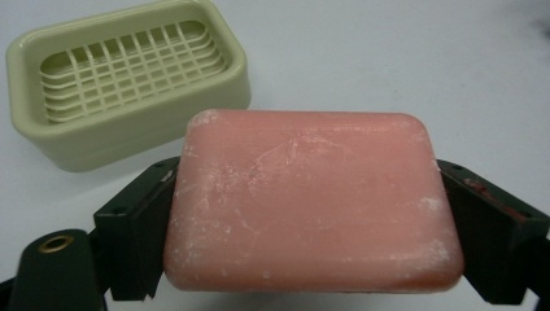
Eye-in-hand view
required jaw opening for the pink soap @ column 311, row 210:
47 millimetres
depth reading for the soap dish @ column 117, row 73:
175 millimetres
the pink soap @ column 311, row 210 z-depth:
69 millimetres
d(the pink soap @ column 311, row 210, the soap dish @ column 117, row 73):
165 millimetres
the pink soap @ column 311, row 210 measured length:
70 millimetres
